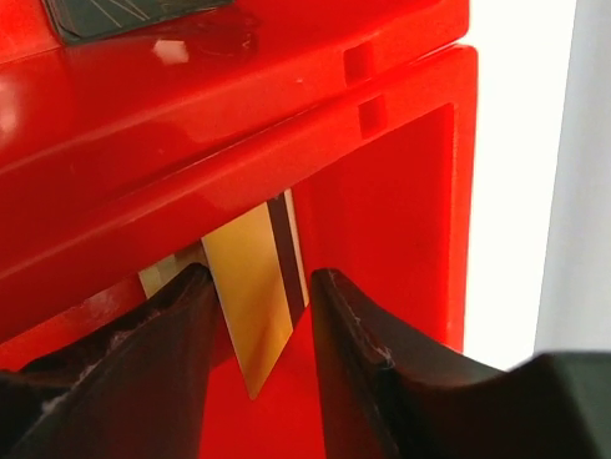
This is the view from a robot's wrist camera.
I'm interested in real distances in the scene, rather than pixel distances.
Going straight from the point at (x=38, y=242) to the point at (x=151, y=344) covers 2.8 cm.
Depth-wise, of the point at (x=334, y=44) and the point at (x=268, y=267), the nearer is the point at (x=334, y=44).
For the point at (x=14, y=282) versus the point at (x=389, y=243), the deeper object is the point at (x=389, y=243).
